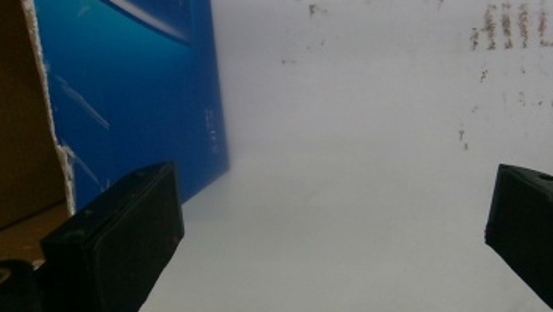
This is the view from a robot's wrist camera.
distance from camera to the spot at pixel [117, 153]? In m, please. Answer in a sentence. From where the picture was taken, the spot at pixel [117, 153] is about 0.14 m away.
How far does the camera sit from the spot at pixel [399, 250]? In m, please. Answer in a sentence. The spot at pixel [399, 250] has a depth from the camera of 0.27 m.
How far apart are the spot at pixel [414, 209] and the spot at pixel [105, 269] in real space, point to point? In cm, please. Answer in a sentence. The straight-line distance between the spot at pixel [414, 209] and the spot at pixel [105, 269] is 24 cm.
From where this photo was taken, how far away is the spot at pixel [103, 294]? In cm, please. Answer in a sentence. Seen from the camera, the spot at pixel [103, 294] lies at a depth of 6 cm.
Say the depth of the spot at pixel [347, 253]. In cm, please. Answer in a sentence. Relative to the camera, the spot at pixel [347, 253] sits at a depth of 28 cm.
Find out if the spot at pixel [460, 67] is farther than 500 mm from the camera no
